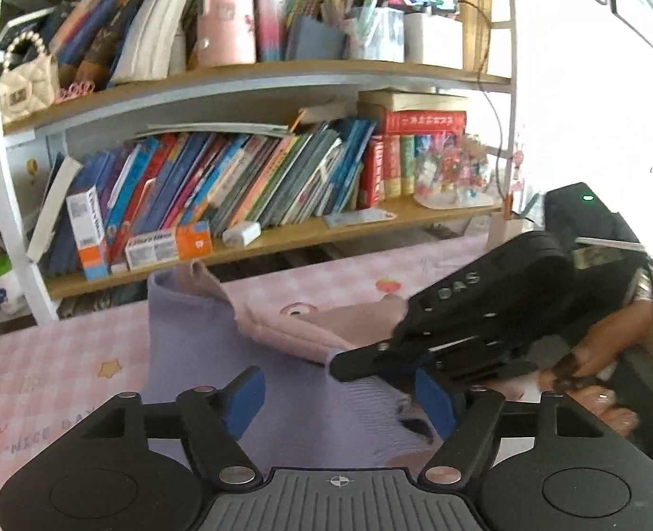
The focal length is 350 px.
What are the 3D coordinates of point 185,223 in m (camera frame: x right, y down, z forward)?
(-0.243, -0.074, 0.573)

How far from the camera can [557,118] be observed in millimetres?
591

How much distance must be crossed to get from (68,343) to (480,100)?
907 mm

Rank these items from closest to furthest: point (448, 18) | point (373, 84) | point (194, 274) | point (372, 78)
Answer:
1. point (194, 274)
2. point (448, 18)
3. point (372, 78)
4. point (373, 84)

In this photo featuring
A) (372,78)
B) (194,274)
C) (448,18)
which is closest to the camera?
(194,274)

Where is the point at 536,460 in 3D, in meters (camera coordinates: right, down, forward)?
(0.043, 0.039, 0.054)

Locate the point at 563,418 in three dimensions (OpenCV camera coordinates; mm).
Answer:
(63, 40, 72)

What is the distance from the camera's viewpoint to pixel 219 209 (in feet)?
1.953

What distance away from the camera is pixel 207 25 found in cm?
38.7

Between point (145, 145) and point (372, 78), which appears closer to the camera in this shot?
point (145, 145)

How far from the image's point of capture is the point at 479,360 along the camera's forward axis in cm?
18.6

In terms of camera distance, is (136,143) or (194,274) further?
(136,143)

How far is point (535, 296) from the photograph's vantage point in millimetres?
151

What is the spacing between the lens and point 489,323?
167 millimetres

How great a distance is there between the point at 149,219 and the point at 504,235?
24.28 inches

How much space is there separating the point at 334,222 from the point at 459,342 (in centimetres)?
47.2

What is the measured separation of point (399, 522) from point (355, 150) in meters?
0.638

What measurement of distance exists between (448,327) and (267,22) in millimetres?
507

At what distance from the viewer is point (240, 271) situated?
24.50 inches

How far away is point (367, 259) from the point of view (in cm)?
59.0

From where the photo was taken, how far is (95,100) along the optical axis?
0.385 m

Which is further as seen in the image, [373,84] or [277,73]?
[373,84]

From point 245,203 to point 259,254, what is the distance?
0.323 feet
